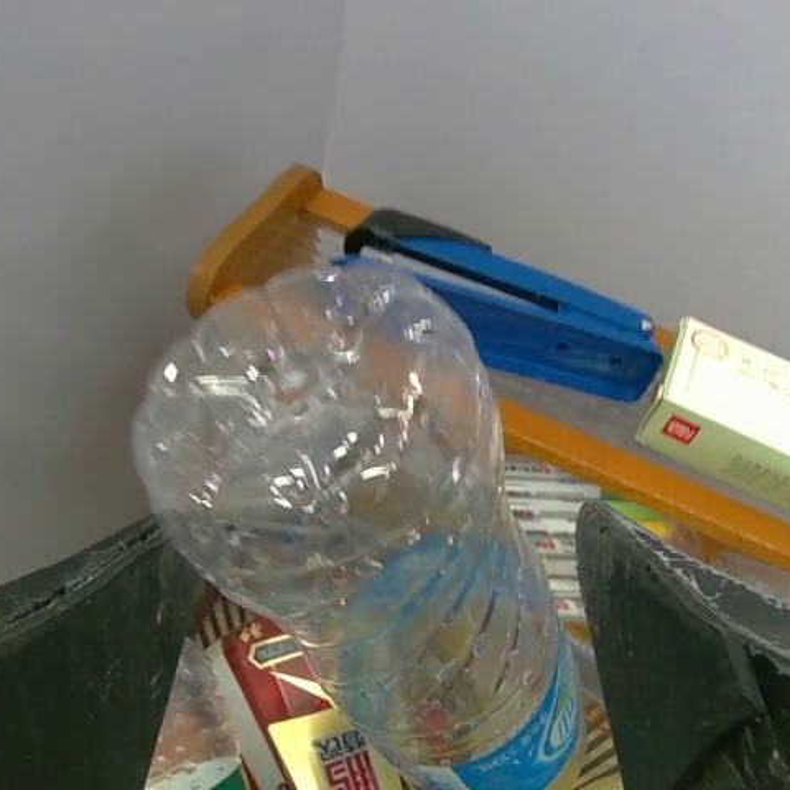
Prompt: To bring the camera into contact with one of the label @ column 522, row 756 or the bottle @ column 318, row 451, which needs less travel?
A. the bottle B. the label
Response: A.

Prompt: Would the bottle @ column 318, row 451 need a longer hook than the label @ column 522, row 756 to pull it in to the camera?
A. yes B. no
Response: B.

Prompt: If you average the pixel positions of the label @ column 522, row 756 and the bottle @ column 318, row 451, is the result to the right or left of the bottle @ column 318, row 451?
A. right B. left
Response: A.

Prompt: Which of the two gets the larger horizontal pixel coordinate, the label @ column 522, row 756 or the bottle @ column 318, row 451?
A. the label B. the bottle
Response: A.

